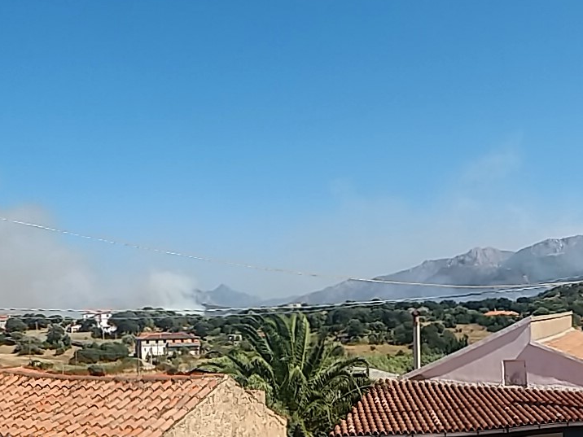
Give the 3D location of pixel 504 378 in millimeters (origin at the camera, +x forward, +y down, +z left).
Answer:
(44078, 6301, -8284)

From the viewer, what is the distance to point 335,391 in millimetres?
30429

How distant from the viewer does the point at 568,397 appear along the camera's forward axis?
3225cm

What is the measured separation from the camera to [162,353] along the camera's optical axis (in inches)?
3013

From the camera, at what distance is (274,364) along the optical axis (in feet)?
98.6

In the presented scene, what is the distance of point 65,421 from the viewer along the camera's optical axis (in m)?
19.3

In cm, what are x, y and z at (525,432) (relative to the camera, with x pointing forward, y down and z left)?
(2880, 549, -595)

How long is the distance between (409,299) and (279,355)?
1672 cm

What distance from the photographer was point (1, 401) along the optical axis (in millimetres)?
20619

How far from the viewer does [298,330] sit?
3084 centimetres

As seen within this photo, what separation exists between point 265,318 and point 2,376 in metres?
11.1

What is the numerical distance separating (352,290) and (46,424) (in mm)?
51045

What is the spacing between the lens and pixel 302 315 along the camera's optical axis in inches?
1243

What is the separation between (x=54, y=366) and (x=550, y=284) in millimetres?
36270

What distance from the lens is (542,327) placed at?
4462cm

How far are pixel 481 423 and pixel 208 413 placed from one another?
10775 mm

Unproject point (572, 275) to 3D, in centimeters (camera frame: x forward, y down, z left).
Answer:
(7155, 361, -1765)
